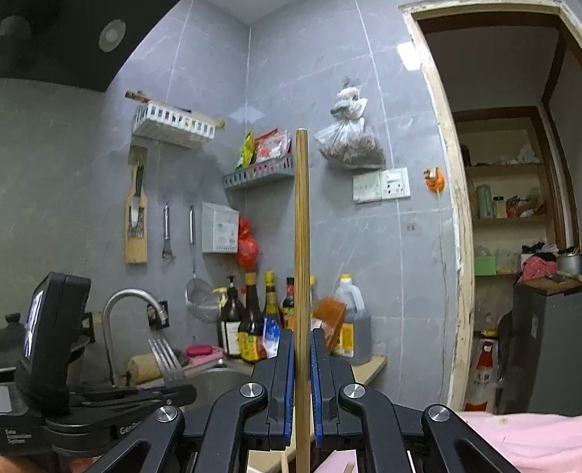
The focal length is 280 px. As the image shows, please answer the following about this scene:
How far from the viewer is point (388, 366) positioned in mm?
712

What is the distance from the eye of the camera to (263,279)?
996 mm

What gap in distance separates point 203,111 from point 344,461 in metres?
1.099

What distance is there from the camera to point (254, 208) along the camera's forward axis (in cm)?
104.7

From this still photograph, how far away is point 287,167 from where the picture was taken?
896mm

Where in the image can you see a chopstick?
(302, 253)

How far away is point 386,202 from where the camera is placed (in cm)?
75.5

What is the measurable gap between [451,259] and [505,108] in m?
1.693

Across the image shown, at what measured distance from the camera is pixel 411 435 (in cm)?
5.6

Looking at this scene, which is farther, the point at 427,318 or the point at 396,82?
the point at 396,82

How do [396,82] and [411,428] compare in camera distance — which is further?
[396,82]

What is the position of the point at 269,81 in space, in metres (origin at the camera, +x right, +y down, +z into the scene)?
(-0.096, -0.671, 1.051)

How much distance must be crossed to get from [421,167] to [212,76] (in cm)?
87.6

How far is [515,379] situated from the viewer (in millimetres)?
929

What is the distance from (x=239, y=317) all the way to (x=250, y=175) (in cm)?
46.7

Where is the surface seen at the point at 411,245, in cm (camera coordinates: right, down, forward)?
(33.0, 2.0, 70.8)

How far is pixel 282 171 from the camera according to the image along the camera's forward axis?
87.3 centimetres

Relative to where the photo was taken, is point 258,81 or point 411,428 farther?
point 258,81
